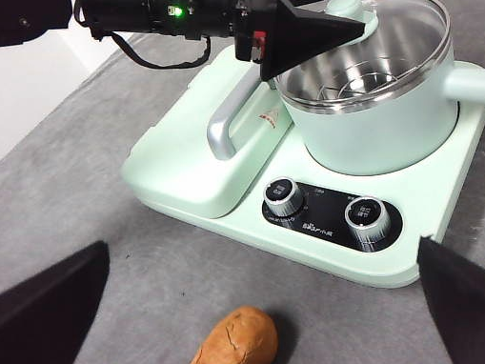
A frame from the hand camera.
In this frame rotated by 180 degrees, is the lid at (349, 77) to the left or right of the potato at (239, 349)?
left
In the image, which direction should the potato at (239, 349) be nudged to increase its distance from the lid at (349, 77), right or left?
left
